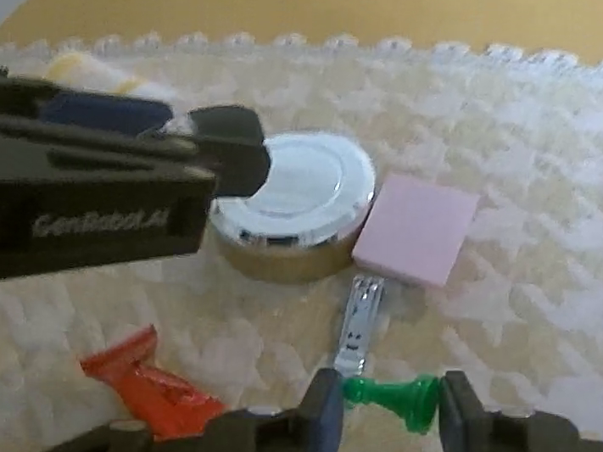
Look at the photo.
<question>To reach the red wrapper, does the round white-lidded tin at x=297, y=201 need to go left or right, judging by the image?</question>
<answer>left</answer>
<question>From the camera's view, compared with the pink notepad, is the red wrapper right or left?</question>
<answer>left</answer>
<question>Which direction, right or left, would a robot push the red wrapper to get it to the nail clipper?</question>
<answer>right</answer>
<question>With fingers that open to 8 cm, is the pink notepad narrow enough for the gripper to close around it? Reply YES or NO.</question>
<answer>YES</answer>
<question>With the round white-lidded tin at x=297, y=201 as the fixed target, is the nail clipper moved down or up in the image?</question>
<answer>up</answer>
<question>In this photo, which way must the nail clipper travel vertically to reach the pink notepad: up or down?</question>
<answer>up</answer>
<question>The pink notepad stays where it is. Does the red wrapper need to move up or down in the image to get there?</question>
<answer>up</answer>
